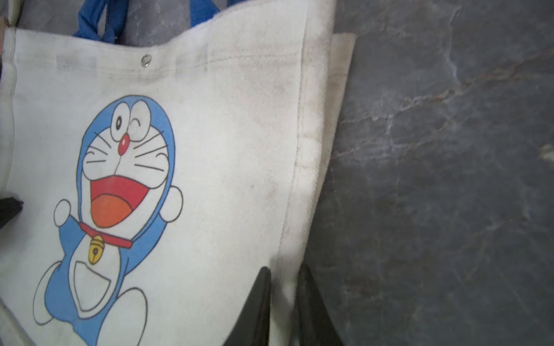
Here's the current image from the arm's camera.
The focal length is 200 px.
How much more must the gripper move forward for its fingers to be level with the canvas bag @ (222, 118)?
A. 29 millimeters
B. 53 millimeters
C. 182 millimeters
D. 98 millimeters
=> B.
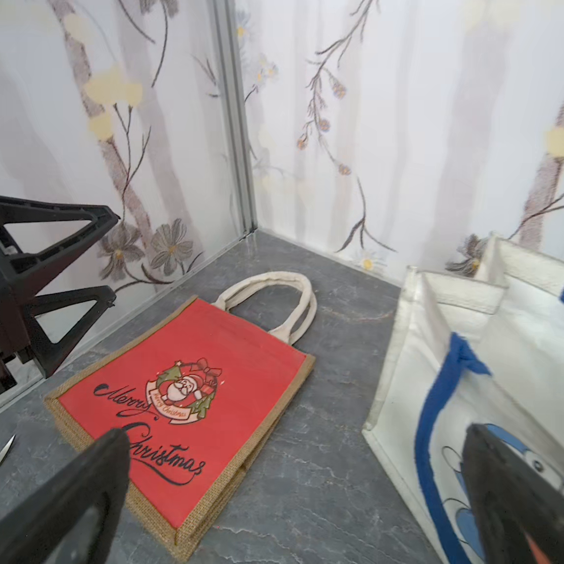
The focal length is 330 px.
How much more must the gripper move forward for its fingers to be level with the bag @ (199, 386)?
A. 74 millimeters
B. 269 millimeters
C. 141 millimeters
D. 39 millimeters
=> B.
